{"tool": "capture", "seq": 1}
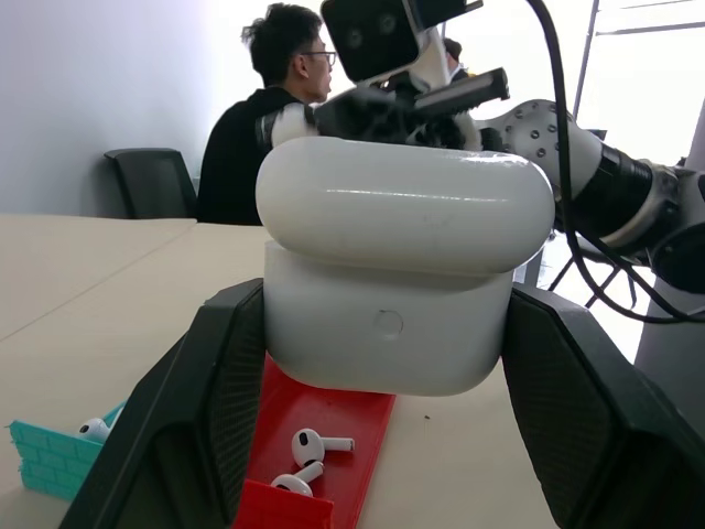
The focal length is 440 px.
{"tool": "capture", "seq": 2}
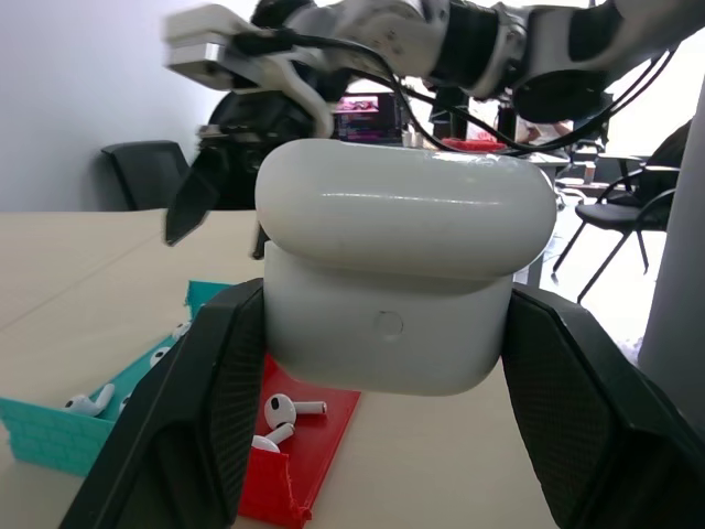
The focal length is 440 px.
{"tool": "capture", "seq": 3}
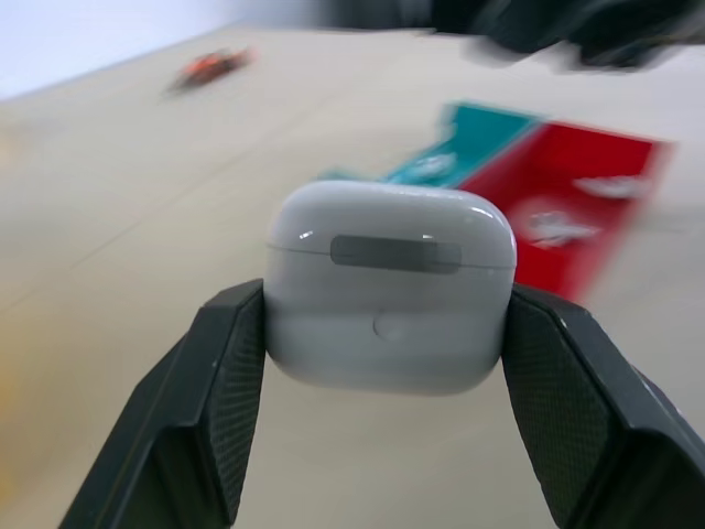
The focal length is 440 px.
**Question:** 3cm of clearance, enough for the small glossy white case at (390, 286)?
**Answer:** No

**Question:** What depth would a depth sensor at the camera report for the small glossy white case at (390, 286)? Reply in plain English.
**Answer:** Approximately 8.6cm.

